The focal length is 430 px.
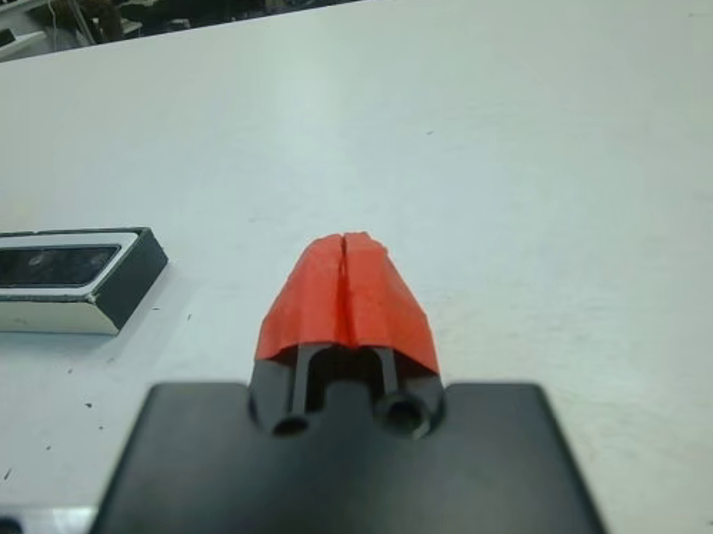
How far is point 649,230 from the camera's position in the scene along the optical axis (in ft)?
0.57

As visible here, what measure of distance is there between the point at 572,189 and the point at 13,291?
0.25 m

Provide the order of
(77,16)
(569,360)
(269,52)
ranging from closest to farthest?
(569,360)
(269,52)
(77,16)

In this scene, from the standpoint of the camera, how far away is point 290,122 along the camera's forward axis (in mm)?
327

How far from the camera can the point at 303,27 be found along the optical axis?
58.4 centimetres

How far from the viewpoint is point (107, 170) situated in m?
0.31

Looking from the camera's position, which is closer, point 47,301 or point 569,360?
point 569,360

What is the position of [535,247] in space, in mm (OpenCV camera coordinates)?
(72, -8, 175)

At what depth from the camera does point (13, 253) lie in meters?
0.20

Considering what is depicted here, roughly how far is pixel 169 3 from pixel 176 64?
7.560ft

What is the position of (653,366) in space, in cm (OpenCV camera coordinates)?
(8.7, 2.9, 12.7)

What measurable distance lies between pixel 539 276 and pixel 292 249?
10.7 cm

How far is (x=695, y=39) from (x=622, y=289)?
0.970 feet

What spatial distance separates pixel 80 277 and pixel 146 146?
20.2cm

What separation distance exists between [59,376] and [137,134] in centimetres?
26.4

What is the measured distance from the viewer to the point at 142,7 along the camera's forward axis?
2.36 m

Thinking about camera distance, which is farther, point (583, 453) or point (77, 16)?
point (77, 16)

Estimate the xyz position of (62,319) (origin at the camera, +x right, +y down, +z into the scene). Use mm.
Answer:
(-122, 22, 172)

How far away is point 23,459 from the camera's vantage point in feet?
0.44

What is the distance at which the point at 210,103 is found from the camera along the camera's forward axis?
0.40 meters

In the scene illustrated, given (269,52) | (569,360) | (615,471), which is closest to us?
(615,471)

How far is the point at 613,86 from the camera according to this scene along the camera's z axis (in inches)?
11.14

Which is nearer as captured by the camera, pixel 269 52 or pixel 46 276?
pixel 46 276
